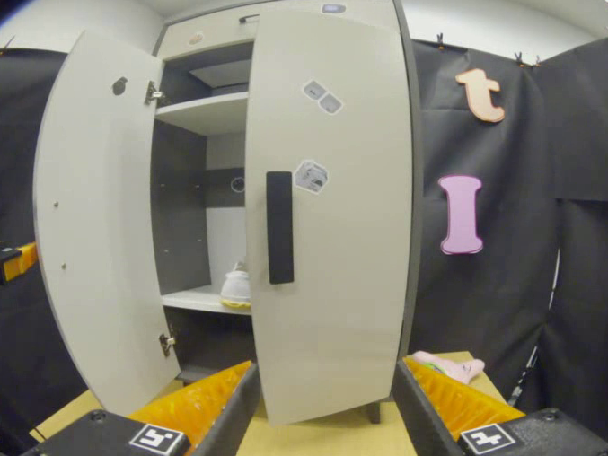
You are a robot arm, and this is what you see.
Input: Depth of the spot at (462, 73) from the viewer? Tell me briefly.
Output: In camera coordinates, the spot at (462, 73) has a depth of 903 mm.
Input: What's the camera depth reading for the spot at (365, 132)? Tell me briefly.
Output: The spot at (365, 132) sits 399 mm from the camera.
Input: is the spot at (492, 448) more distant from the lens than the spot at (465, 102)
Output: no
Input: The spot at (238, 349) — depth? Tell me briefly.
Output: The distance between the lens and the spot at (238, 349) is 664 mm.
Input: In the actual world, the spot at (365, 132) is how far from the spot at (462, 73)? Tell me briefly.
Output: Measured point to point, the spot at (365, 132) and the spot at (462, 73) are 957 mm apart.
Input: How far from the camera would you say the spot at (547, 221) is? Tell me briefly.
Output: The spot at (547, 221) lies at roughly 839 mm from the camera.
